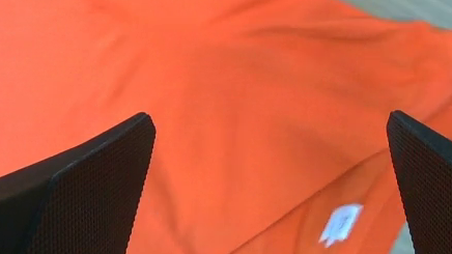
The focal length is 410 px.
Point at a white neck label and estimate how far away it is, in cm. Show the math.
Position in the image: (340, 223)
Endpoints: (328, 247), (351, 204)
Apparent size = √((351 − 328)² + (247 − 204)²) = 49 px
True size ≈ 3.2 cm
Distance = focal length × true size / apparent size = 410 × 3.2 / 49 = 26.8 cm
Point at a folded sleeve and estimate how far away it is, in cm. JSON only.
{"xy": [208, 116], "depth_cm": 27.0}
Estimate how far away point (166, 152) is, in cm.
27.9
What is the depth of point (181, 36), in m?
0.269
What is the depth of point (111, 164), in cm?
11.4
